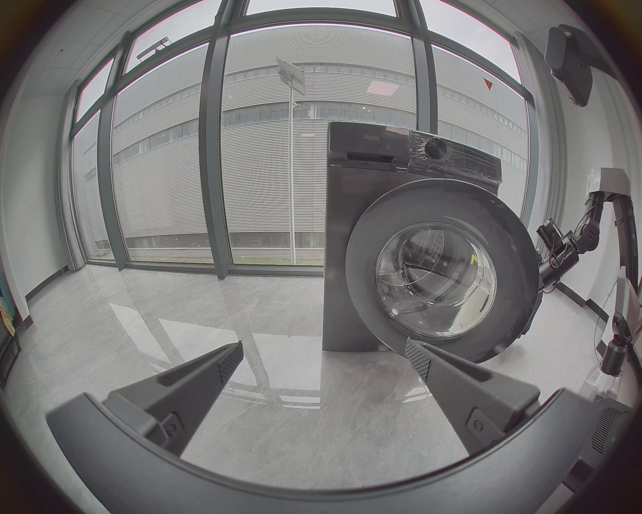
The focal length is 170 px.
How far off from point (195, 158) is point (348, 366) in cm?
163.3

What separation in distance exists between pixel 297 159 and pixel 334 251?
0.87m

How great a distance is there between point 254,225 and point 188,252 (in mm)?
715

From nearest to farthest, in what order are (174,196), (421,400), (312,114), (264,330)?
1. (421,400)
2. (264,330)
3. (312,114)
4. (174,196)

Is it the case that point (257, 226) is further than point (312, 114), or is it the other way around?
point (257, 226)

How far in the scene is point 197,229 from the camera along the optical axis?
1.25 metres

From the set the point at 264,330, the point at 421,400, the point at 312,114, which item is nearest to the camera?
the point at 421,400

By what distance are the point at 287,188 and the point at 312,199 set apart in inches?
7.56

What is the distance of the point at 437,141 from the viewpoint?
0.36 metres

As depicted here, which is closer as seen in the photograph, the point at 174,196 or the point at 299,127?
the point at 299,127

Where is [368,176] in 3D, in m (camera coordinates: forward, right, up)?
(0.420, 0.125, 0.208)

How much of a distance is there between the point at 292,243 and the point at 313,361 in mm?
859

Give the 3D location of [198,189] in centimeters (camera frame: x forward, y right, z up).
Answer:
(111.9, -93.6, 51.5)

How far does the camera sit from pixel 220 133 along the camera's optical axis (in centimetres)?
97.7

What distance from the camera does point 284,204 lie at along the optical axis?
1192 mm

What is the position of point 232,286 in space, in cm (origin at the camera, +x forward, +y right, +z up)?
(117.2, -63.3, -21.6)

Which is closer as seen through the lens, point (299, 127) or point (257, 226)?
point (299, 127)

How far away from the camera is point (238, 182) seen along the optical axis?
1126 mm

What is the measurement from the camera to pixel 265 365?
0.63m

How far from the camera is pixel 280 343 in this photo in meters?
0.75

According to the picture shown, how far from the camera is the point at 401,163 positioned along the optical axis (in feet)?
1.30

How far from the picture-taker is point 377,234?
444mm

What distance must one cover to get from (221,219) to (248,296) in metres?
0.61
